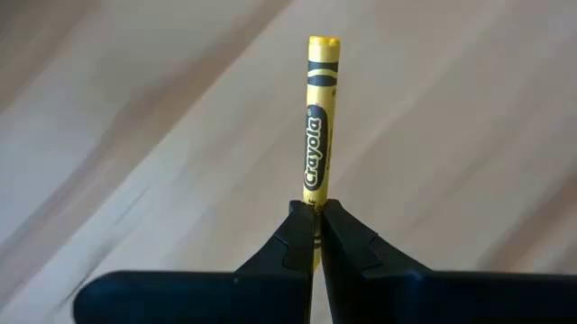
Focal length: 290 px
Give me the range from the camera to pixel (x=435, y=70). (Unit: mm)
The estimated depth of pixel (x=435, y=70) from the camera is 164 mm.
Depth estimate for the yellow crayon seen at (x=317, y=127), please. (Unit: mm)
In this image, the depth of the yellow crayon seen at (x=317, y=127) is roughly 85 mm.
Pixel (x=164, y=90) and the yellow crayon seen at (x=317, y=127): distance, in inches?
The actual distance between pixel (x=164, y=90) and the yellow crayon seen at (x=317, y=127) is close to 3.5 in.
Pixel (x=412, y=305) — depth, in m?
Measured from the camera, pixel (x=412, y=305) is 0.041 m away.
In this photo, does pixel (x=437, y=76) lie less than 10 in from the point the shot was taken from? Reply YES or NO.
YES
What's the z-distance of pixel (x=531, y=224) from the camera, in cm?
The camera is separated from pixel (x=531, y=224) by 21.5 cm.
